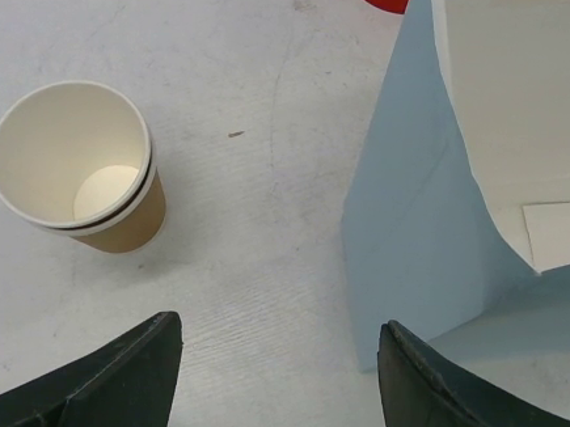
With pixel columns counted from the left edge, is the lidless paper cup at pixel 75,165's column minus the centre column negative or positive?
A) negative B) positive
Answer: A
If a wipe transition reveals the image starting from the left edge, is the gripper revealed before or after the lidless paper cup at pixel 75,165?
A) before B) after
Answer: B
